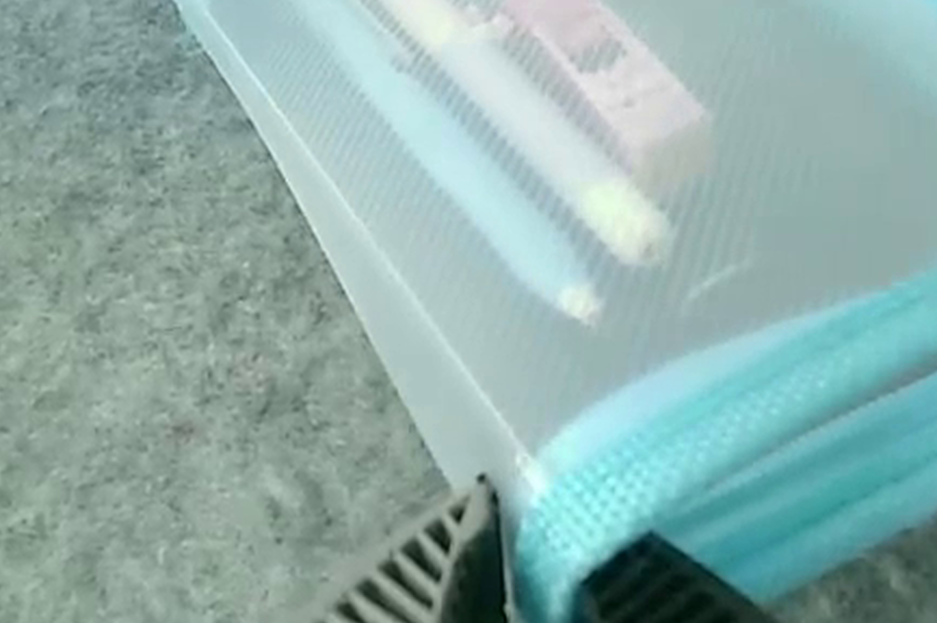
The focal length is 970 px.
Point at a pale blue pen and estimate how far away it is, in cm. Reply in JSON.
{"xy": [520, 234], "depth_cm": 17.9}
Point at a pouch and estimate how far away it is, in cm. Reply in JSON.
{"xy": [736, 236], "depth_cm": 17.4}
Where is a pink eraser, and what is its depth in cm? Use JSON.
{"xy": [606, 74], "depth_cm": 19.8}
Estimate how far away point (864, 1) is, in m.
0.202
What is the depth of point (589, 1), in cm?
21.1
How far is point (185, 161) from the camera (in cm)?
22.5
